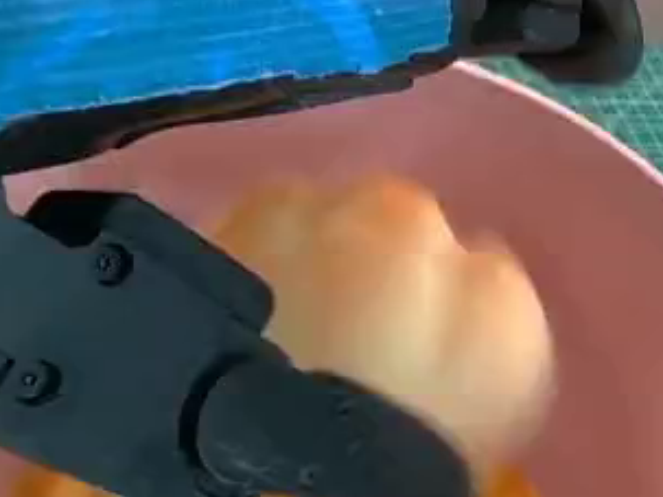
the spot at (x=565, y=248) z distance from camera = 22 cm.
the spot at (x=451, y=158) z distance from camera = 24 cm.
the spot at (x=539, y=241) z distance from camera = 23 cm.
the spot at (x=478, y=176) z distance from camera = 23 cm.
